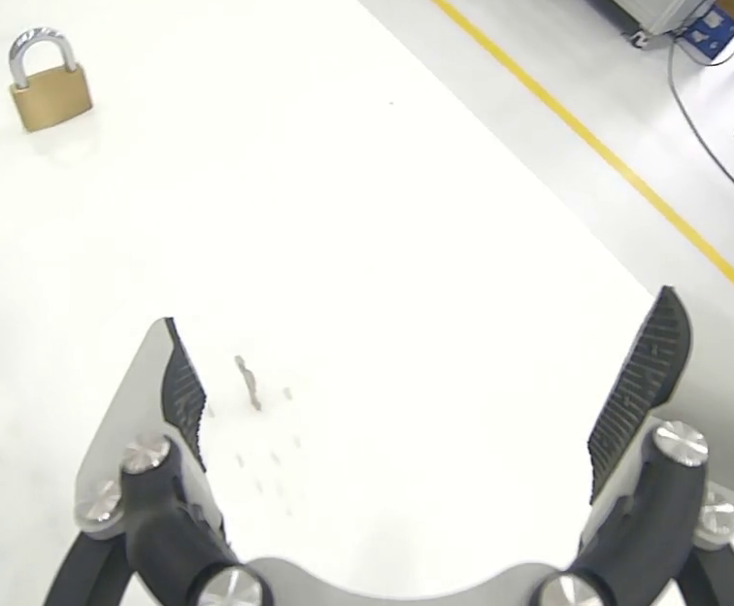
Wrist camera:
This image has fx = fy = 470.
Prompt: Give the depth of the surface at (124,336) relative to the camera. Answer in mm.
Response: 253 mm

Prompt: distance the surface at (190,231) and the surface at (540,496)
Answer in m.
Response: 0.271 m

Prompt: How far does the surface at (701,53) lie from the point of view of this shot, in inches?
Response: 115.2 in

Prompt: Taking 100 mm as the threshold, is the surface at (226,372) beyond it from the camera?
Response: yes

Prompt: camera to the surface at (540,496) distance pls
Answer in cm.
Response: 27.7 cm

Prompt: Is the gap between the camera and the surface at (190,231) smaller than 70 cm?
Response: yes

